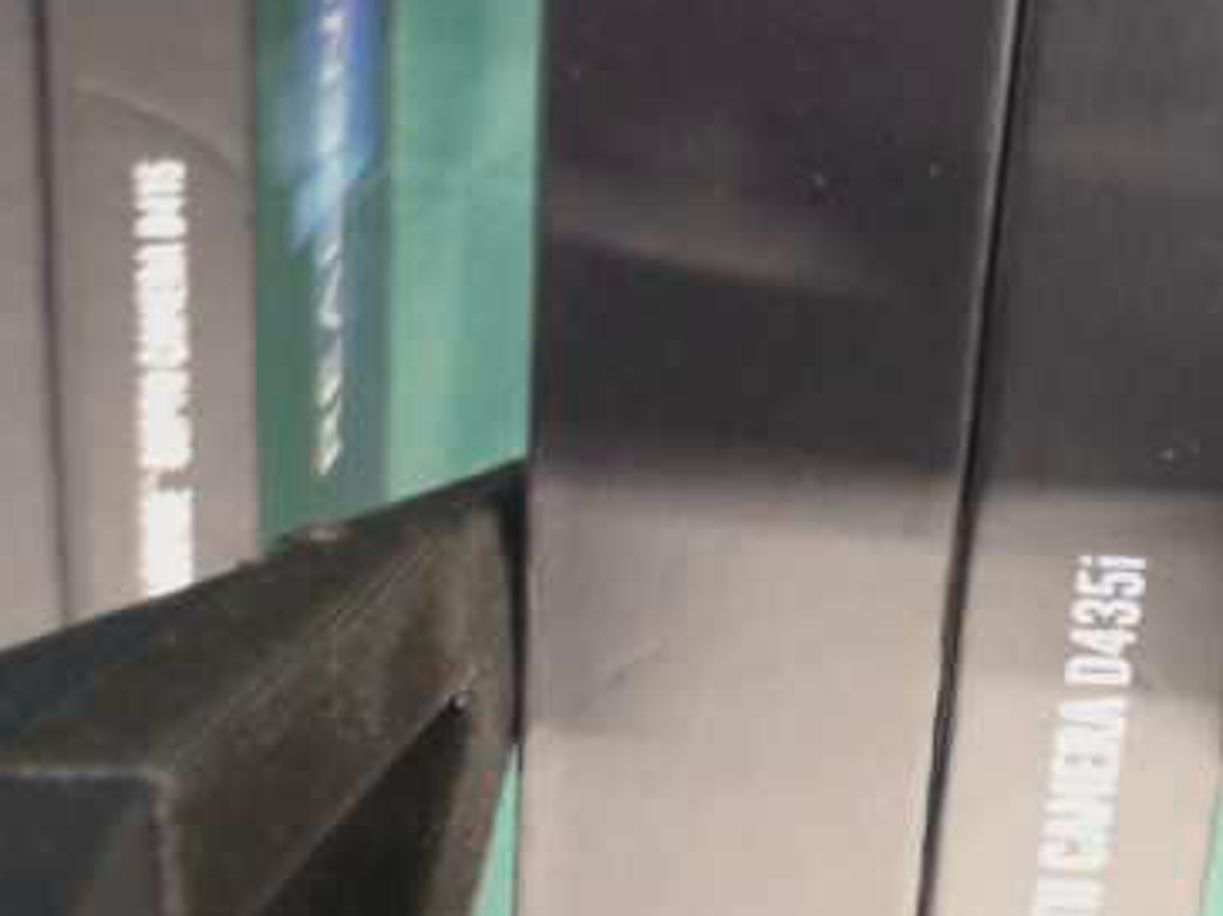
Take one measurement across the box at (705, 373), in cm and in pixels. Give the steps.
Real span ~ 2.9 cm
Endpoints: (536, 364), (970, 389)
Apparent span = sqrt((970 - 536)**2 + (389 - 364)**2) = 435 px
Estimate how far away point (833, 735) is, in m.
0.153
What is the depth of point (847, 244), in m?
0.142
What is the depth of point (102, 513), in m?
0.260
